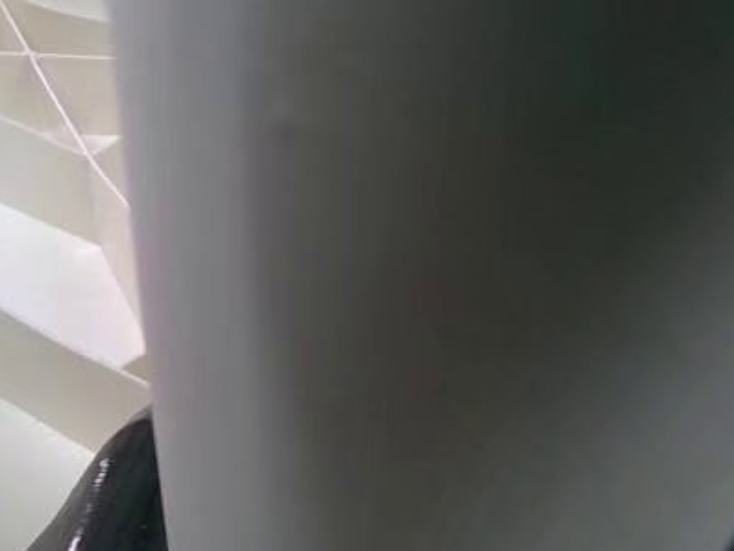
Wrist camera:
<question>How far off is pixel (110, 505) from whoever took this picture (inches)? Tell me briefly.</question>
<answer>From the lens, pixel (110, 505) is about 2.4 inches away.</answer>
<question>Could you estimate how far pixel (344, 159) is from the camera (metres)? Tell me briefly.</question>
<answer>The camera sees pixel (344, 159) at a depth of 0.043 metres.</answer>
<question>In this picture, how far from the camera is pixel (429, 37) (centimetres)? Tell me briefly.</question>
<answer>The distance from the camera to pixel (429, 37) is 4.0 centimetres.</answer>
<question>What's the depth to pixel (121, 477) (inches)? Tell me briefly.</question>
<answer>Relative to the camera, pixel (121, 477) sits at a depth of 2.4 inches.</answer>
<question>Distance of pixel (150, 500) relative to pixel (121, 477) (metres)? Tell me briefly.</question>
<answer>Between pixel (121, 477) and pixel (150, 500), the distance is 0.003 metres.</answer>
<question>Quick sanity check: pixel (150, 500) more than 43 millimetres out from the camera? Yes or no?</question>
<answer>Yes</answer>
